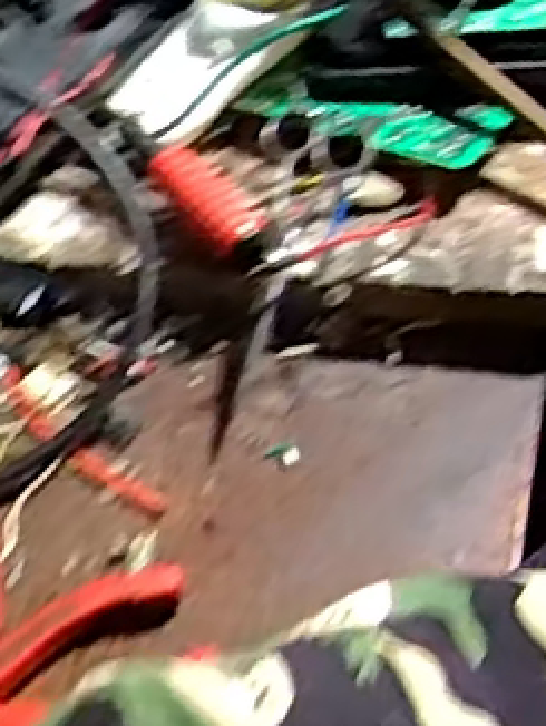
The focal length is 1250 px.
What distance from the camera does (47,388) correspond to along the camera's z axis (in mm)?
502

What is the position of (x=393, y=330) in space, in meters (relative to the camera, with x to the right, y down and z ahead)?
(0.049, -0.013, 0.507)

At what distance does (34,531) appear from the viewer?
46.4 centimetres

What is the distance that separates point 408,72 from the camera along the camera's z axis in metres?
0.525

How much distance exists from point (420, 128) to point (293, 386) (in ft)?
0.401

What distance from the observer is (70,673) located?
0.427 m

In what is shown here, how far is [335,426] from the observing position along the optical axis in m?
0.487

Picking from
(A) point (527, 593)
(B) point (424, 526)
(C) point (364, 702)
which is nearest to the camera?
(C) point (364, 702)

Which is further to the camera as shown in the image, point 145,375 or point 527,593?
point 145,375

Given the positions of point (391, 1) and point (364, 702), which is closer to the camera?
point (364, 702)

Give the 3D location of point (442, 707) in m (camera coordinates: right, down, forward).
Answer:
(0.042, 0.085, 0.319)

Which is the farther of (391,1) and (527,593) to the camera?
(391,1)

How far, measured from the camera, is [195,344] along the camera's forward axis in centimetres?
51.4

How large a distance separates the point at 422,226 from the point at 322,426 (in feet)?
0.299

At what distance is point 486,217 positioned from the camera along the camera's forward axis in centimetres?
50.3

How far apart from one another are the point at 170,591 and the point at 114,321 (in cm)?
13.6

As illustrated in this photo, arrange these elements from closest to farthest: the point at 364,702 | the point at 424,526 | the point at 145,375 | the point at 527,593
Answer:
the point at 364,702 < the point at 527,593 < the point at 424,526 < the point at 145,375

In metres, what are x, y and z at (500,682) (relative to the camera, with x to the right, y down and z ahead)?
(0.058, 0.081, 0.325)

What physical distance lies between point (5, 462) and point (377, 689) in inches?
8.73

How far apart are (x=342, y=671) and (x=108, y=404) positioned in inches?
8.27

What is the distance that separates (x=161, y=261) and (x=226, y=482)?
9.4cm

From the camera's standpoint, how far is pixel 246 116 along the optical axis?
0.530 meters

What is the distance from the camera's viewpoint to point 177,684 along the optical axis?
29.1cm
